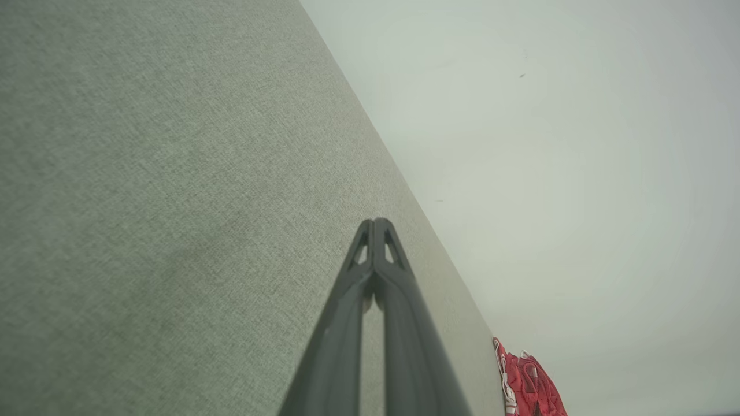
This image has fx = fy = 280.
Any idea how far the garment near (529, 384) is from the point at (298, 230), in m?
Roughly 0.606 metres.
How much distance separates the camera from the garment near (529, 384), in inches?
That's 21.9 inches.
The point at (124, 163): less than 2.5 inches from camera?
No
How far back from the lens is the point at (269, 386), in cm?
Roughly 15.8 centimetres from the viewpoint.
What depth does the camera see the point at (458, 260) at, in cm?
Roughly 76.5 centimetres.
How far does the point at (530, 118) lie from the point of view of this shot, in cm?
Roughly 55.4 centimetres from the viewpoint.
